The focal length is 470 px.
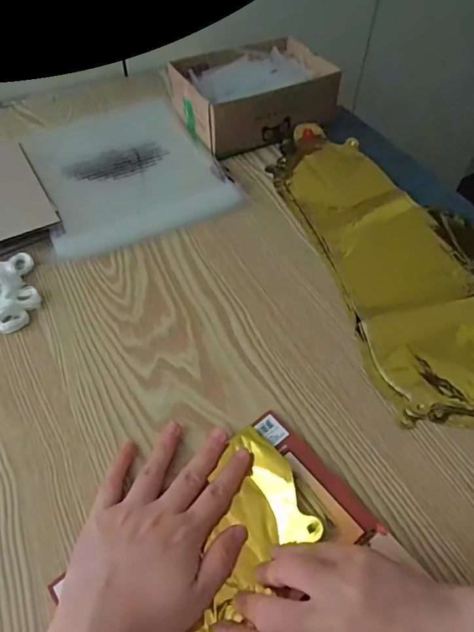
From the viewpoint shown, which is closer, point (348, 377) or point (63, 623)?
point (63, 623)

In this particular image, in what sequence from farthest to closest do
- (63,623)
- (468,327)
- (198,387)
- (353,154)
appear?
(353,154) > (468,327) > (198,387) > (63,623)

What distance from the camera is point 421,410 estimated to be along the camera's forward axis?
37.6 centimetres

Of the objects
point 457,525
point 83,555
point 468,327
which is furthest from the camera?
point 468,327

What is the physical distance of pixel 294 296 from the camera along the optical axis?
45.5 cm

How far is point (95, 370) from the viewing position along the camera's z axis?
399 mm

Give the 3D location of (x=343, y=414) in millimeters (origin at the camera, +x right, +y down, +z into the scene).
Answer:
(86, 79, 378)

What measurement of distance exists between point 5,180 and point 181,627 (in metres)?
0.490

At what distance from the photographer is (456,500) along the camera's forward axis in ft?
1.109

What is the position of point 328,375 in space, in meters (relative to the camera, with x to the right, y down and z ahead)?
(0.078, 0.051, 0.400)

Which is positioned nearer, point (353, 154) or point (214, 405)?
point (214, 405)

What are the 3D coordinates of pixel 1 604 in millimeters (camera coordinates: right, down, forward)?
(-147, 181, 294)

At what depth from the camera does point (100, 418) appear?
0.372 meters

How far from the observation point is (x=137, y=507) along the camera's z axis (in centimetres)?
31.2

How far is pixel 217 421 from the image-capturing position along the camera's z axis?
1.214 feet

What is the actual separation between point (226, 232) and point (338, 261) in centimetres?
12.3

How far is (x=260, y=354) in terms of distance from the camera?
1.351 feet

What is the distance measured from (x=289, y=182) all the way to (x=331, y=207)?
0.066 meters

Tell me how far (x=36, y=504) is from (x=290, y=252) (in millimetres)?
323

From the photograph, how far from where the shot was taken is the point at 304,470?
0.344 m

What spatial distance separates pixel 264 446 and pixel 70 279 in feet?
0.830

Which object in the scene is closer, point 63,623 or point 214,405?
point 63,623

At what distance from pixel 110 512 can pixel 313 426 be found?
0.161 meters
